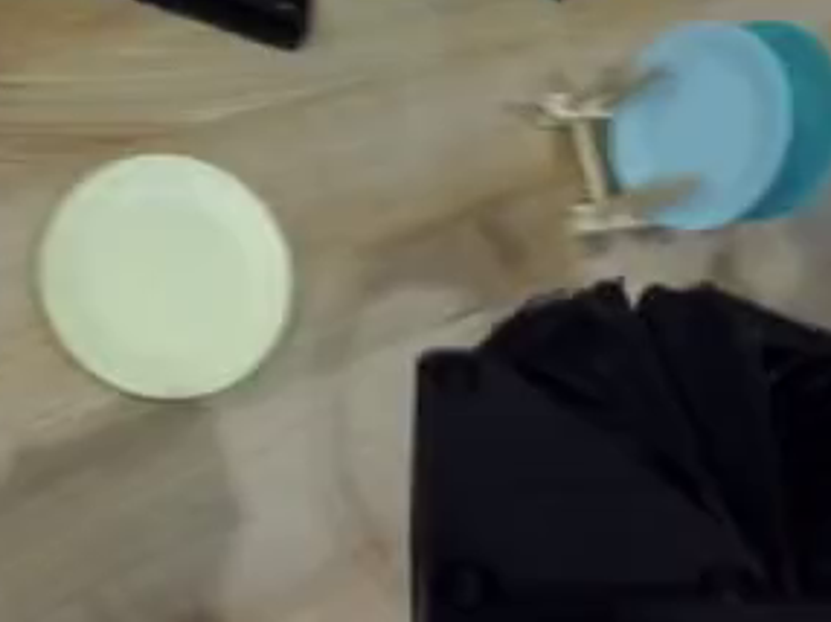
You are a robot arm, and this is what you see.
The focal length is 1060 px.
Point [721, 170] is 0.076 m above the table.
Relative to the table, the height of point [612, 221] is 0.015 m.
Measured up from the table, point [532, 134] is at 0.000 m.
